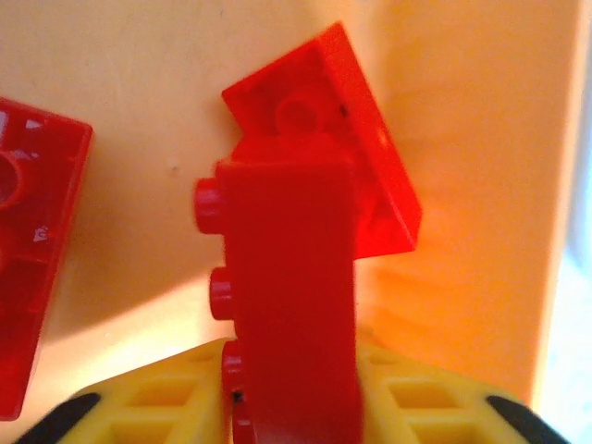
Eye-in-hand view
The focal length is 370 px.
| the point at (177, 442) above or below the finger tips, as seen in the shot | below |
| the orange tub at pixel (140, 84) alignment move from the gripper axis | left by 4.1 cm, up by 6.3 cm |
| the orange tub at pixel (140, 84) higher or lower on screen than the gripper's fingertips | higher |
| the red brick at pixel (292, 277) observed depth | 5.7 cm |
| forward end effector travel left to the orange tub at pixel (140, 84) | 3.3 cm |
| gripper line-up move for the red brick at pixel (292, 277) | left by 0.0 cm, up by 4.0 cm |
